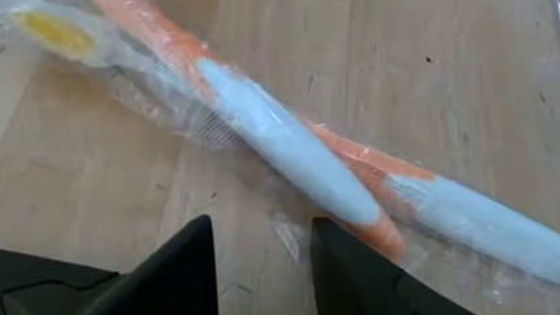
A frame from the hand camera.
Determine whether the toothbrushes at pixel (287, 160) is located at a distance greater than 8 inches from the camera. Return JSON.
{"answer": false}
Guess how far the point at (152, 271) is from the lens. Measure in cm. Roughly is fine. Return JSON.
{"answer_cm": 6}
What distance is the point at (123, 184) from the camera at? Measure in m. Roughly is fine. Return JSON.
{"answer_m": 0.10}
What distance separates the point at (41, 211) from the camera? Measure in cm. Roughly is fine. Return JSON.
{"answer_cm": 10}
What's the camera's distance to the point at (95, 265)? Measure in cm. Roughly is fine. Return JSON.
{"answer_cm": 9}
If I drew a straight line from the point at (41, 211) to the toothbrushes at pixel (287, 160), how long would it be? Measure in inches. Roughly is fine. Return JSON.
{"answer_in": 2}
